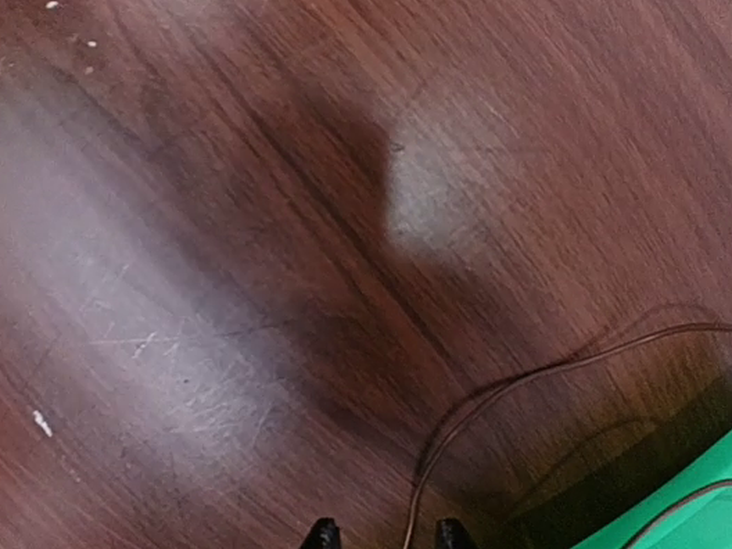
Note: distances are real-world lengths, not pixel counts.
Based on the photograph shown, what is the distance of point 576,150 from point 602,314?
0.044m

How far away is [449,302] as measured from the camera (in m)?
0.114

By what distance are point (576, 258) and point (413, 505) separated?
0.082 metres

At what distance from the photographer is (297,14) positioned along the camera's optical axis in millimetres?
102

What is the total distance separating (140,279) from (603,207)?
0.121m

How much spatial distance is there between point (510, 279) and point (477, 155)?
31 mm

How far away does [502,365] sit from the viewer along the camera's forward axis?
0.117 m

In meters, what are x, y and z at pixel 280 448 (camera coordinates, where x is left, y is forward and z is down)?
(0.023, 0.120, 0.047)

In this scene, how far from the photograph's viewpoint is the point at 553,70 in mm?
105

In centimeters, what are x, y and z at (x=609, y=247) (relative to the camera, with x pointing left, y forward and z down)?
(-6.4, 11.3, -0.8)

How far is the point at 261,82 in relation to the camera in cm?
10.4

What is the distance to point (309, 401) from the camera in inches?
4.64

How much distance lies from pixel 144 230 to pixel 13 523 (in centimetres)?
13.1

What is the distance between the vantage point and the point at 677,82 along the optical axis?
0.345 ft

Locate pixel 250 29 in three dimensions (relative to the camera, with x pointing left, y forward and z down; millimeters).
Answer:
(28, 102, -60)

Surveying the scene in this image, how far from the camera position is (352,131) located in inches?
4.21

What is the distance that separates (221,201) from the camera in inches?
4.29

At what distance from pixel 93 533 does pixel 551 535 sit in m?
0.154
